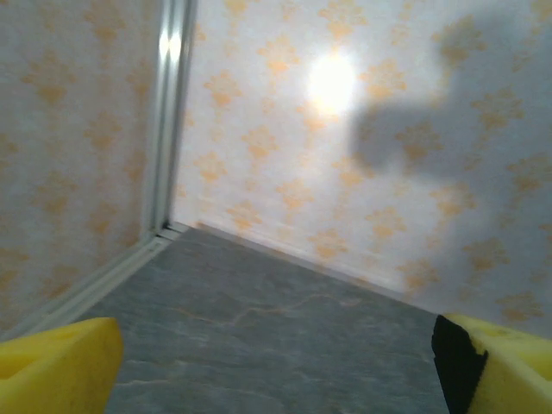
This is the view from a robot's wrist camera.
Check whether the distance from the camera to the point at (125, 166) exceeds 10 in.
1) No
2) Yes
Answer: 2)
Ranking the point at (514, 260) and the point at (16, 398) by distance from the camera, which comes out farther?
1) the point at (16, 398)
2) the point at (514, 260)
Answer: 2)
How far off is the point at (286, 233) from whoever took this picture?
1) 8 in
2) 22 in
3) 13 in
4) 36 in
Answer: 2)
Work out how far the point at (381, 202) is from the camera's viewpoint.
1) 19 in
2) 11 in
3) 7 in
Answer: 1)
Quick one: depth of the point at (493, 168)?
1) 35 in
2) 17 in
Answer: 2)
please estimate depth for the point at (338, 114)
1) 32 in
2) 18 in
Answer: 2)
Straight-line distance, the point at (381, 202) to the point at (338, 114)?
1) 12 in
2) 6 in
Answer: 2)
